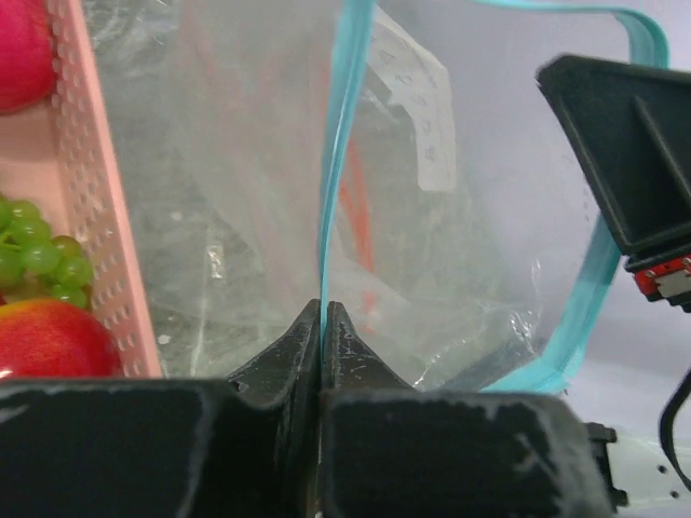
(1) Pick the farther one: the grapes at (32, 254) or the point at (569, 108). Reply in plain English.
Solution: Of the grapes at (32, 254) and the point at (569, 108), the more distant from the viewpoint is the grapes at (32, 254).
(2) Pick the farther one: the point at (96, 208) or the point at (156, 270). Reply in plain English.
Solution: Of the point at (96, 208) and the point at (156, 270), the more distant from the viewpoint is the point at (156, 270).
(3) Pick the farther one: the point at (201, 176) or the point at (37, 190). Reply in plain English.
Solution: Of the point at (201, 176) and the point at (37, 190), the more distant from the viewpoint is the point at (201, 176).
(4) How far from the point at (569, 108) is the grapes at (32, 254) (cm)? Reply in plain English.
Solution: A straight line from the grapes at (32, 254) to the point at (569, 108) would be 26.7 cm long.
